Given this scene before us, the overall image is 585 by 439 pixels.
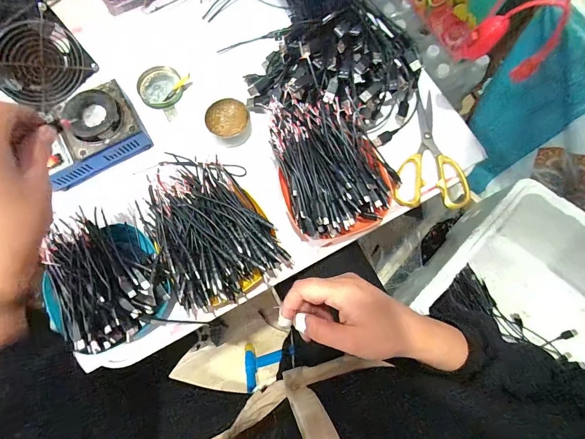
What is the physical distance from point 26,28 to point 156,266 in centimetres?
34.2

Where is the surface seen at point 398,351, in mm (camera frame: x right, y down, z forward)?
(91, 114, 271)

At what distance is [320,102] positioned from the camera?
1.341ft

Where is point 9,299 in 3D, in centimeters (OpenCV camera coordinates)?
(-18.4, 5.2, 20.4)

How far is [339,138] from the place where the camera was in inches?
16.05

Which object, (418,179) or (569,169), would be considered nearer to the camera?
(418,179)

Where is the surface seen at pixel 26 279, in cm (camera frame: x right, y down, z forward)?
(-18.1, 4.1, 21.4)

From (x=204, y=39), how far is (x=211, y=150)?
0.659ft

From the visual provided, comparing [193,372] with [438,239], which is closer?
[438,239]

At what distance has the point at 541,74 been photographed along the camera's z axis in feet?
1.829

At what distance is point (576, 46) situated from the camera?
1.575ft

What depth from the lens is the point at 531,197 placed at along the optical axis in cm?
58.2

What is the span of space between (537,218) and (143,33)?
2.613 feet

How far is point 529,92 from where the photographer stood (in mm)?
598

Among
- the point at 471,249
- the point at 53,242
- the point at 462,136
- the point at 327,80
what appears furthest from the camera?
the point at 471,249

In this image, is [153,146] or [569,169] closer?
[153,146]

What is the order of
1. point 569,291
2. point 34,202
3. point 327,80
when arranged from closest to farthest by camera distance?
point 34,202 → point 327,80 → point 569,291

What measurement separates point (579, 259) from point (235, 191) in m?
0.709

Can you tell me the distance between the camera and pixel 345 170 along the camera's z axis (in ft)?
1.270

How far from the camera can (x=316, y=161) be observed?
385mm

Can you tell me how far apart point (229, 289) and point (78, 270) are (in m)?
0.169

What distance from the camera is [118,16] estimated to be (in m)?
0.504

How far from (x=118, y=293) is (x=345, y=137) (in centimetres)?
33.1
